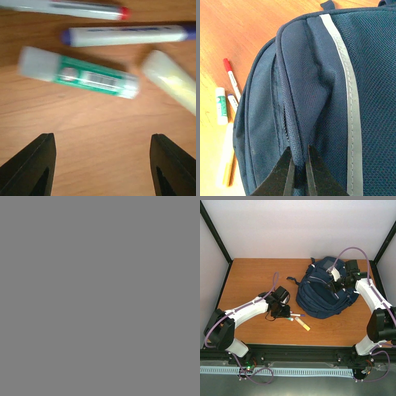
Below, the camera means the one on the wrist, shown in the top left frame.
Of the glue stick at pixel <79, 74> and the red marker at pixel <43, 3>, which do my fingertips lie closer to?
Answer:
the glue stick
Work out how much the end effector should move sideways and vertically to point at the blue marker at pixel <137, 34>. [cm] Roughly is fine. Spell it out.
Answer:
right: two centimetres / up: four centimetres
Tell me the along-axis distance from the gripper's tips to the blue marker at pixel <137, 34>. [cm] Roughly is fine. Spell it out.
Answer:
seven centimetres
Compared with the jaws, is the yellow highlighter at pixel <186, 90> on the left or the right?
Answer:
right
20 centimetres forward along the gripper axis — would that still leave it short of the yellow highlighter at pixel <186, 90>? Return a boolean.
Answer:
false
